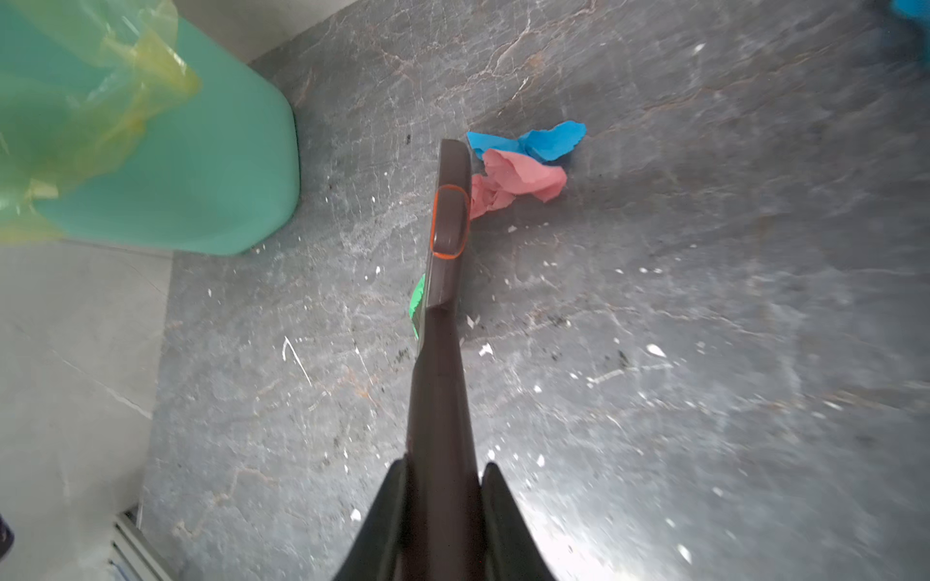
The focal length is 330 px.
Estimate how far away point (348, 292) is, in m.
0.338
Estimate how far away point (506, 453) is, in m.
0.238
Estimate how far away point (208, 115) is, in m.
0.299
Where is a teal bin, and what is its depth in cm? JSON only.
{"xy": [205, 188], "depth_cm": 31.3}
